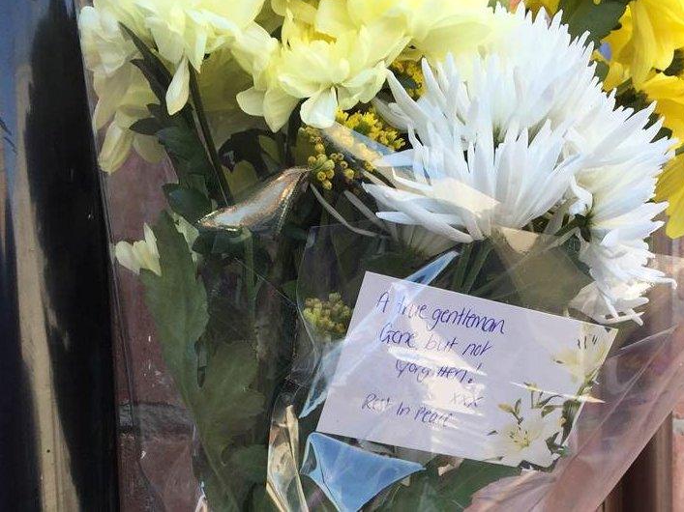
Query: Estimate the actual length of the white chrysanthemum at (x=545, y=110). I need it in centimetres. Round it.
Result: 12 cm
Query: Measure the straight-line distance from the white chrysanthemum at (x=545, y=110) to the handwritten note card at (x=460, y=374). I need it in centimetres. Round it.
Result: 10 cm
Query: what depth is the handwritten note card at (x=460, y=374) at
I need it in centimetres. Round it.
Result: 51 cm
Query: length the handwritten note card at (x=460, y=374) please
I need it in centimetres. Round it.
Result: 9 cm
